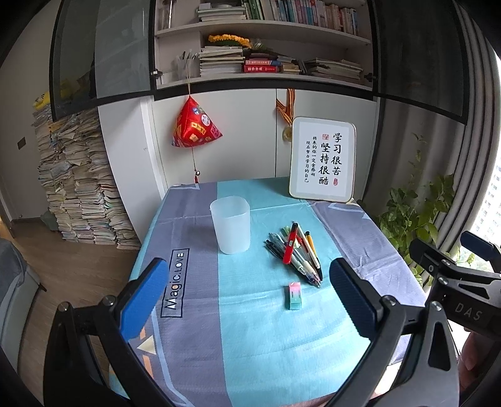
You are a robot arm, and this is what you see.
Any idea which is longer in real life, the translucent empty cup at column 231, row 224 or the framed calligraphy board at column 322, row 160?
the framed calligraphy board

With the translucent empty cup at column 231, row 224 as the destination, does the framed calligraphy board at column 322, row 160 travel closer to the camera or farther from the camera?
closer

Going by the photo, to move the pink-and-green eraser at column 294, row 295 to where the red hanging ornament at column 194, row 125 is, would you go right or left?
left

